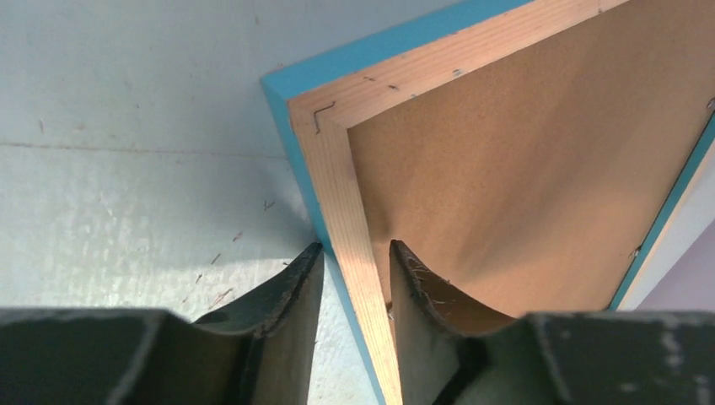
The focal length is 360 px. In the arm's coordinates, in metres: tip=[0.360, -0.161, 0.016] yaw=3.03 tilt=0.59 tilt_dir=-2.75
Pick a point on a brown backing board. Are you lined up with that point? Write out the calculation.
Brown backing board: at (517, 168)
Spot straight below the gripper: (355, 247)
Gap right in the image ≈ 0.096 m
Gap up in the image ≈ 0.009 m
Image right, in the arm's axes = (cos(yaw), sin(yaw)) = (cos(3.03), sin(3.03)) = (-0.994, 0.111)
Image up, in the arm's axes = (-sin(yaw), cos(yaw)) = (-0.111, -0.994)
Move = gap right × image right + gap up × image up = 0.096 × (-0.994, 0.111) + 0.009 × (-0.111, -0.994) = (-0.096, 0.002) m
New position = tip + move = (0.360, -0.161) + (-0.096, 0.002) = (0.264, -0.159) m
Length of the move = √((-0.096)² + 0.002²) = 0.096 m
Lined up (within 0.02 m)? 0.096 ≥ 0.02, so no
